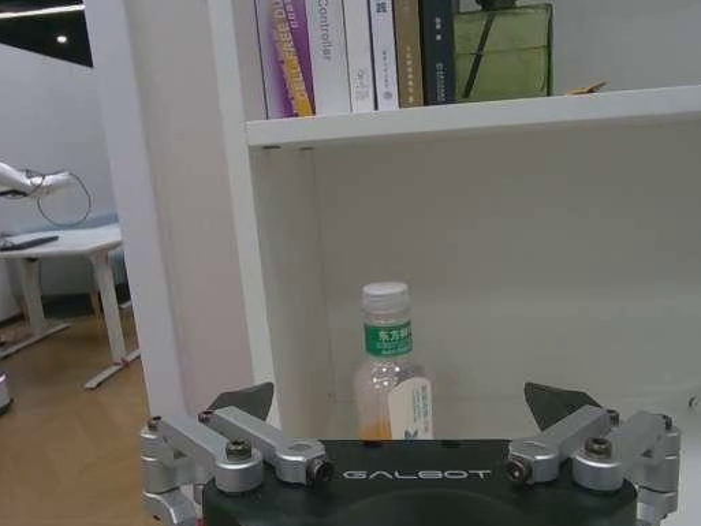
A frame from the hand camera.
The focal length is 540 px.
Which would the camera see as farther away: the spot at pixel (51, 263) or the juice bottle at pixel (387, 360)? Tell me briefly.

The spot at pixel (51, 263), I'd say.

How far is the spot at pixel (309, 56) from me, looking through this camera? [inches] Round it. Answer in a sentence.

It's 18in away.

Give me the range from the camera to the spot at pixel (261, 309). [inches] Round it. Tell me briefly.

Close to 17in.

